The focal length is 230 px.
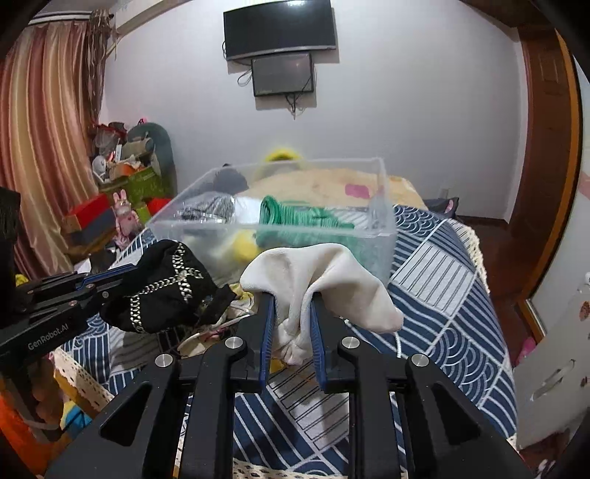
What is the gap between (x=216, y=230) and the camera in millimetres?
190

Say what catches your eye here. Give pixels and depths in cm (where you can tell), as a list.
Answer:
- bin (382, 235): 14.5 cm
- white cloth pouch (325, 280): 10.8 cm
- wooden door (545, 147)

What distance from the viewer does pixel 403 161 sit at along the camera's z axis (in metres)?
1.418

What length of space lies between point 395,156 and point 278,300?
1647mm

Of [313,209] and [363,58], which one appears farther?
[363,58]

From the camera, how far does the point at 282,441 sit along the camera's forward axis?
10.9 cm

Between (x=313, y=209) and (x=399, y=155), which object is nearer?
(x=313, y=209)

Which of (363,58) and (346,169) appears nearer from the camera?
(346,169)

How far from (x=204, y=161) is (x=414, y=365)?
6.025 ft

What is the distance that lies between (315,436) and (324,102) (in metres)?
1.596

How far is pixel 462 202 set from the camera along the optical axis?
4.889ft

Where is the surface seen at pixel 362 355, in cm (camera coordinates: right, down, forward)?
(2.5, 3.7, 6.8)

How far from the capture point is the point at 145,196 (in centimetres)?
139.5

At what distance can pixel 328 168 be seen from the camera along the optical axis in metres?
0.285

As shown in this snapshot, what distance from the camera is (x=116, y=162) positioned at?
4.302ft

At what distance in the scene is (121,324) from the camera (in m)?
0.133

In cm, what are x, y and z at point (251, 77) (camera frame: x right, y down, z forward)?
(-25.7, -113.7, 122.5)

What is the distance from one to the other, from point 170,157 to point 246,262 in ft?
5.623
